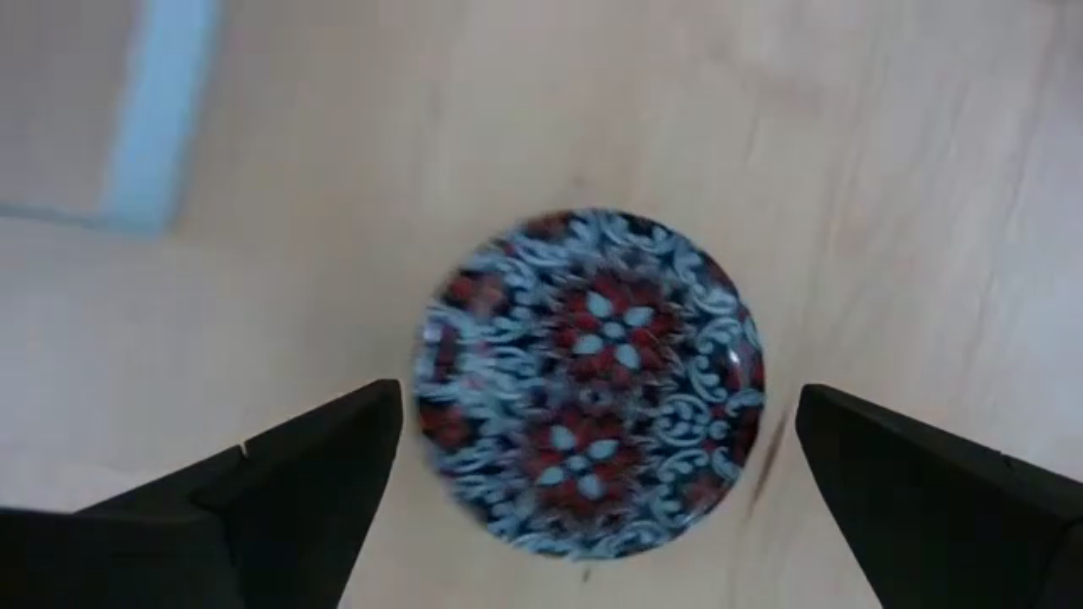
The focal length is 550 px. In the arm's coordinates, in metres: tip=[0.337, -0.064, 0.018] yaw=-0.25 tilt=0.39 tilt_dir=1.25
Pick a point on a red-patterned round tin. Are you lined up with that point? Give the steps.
Red-patterned round tin: pixel (586, 381)
Where the gripper would land: (596, 405)
Offset right in the image ≈ -0.004 m
Offset up in the image ≈ 0.006 m
Image right, in the arm's axes = (cos(yaw), sin(yaw)) = (cos(-0.25), sin(-0.25)) = (0.969, -0.247)
Image up, in the arm's axes = (-sin(yaw), cos(yaw)) = (0.247, 0.969)
Move = offset right × image right + offset up × image up = -0.004 × (0.969, -0.247) + 0.006 × (0.247, 0.969) = (-0.002, 0.007) m
Goal = tip + move = (0.337, -0.064) + (-0.002, 0.007) = (0.335, -0.057) m
Distance to move = √((-0.002)² + 0.007²) = 0.007 m
Lined up (within 0.02 m)? 0.007 < 0.02, so yes
